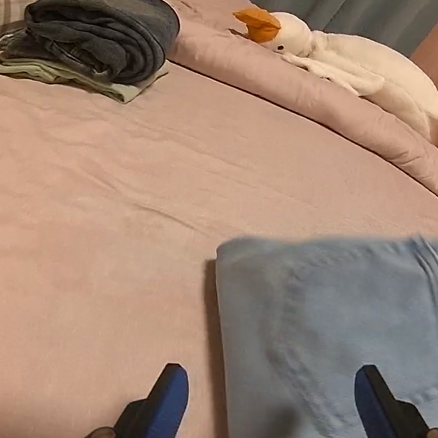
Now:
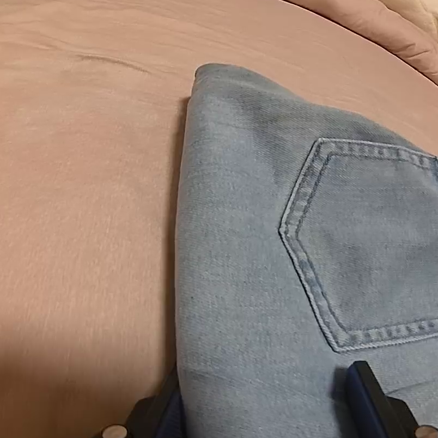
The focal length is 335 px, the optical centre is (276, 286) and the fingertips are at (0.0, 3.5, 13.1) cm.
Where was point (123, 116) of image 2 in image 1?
[181, 277]
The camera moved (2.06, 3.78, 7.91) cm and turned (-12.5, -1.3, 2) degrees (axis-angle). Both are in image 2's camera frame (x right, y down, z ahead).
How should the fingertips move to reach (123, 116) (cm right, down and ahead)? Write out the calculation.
In image 1: (181, 277)
Lens distortion: too large to triangulate
Depth: about 15.3 cm
Right of the camera: about -8.4 cm
Down from the camera: about -9.3 cm
From the fingertips = (right, down, depth) - fingertips = (-8.4, -9.3, 15.3) - (0.0, 3.5, 13.1) = (-8.4, -12.8, 2.2) cm
Between the fingers? no
